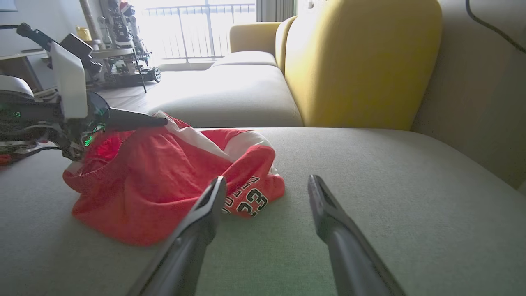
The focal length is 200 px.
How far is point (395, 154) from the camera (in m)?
0.355
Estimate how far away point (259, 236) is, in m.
0.217
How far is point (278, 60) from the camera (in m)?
1.667
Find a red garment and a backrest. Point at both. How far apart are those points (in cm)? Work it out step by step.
Red garment: at (143, 175), depth: about 23.4 cm
Backrest: at (364, 42), depth: about 45.7 cm
Offset in the image plane: about 45.8 cm
Depth offset = 45.7 - 23.4 = 22.3 cm
Distance = sqrt(offset in the image plane^2 + depth offset^2) = sqrt(45.8^2 + 22.3^2) = 50.9 cm
